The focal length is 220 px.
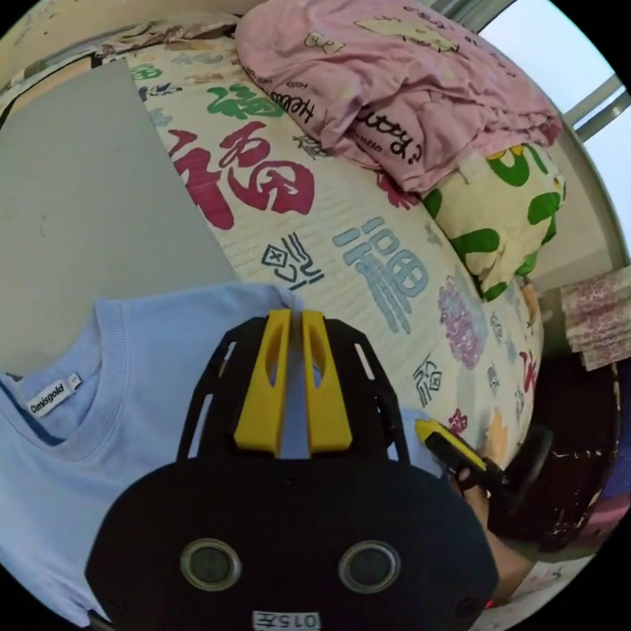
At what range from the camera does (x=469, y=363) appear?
0.356 m

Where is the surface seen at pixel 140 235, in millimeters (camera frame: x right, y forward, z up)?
(-182, 178, 83)

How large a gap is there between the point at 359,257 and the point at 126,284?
0.279 meters

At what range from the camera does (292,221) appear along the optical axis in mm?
262

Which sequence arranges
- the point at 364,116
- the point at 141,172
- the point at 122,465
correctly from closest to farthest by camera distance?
the point at 122,465 → the point at 141,172 → the point at 364,116

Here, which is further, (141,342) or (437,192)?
(437,192)

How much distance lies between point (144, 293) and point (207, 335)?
0.250 feet

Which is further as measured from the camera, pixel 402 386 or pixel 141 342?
pixel 402 386

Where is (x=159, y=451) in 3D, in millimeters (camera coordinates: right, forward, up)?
(-130, 140, -119)

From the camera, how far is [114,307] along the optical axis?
14.5 cm

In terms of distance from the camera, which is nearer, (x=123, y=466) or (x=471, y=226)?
(x=123, y=466)

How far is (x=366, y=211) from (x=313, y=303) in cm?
19.4

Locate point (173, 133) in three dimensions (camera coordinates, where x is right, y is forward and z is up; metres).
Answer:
(-0.210, 0.222, 0.276)

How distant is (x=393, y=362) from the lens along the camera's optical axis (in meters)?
0.274

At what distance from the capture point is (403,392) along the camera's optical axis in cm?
26.9

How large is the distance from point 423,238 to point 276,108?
0.395 m

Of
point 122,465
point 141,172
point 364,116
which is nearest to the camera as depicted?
point 122,465

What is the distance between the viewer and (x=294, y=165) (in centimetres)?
28.9

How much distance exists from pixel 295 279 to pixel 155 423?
0.655 feet

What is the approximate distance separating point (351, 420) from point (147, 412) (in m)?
0.176

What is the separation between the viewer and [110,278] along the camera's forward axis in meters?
0.157

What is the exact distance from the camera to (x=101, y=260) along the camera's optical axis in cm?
15.5

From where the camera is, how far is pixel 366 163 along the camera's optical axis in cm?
36.4
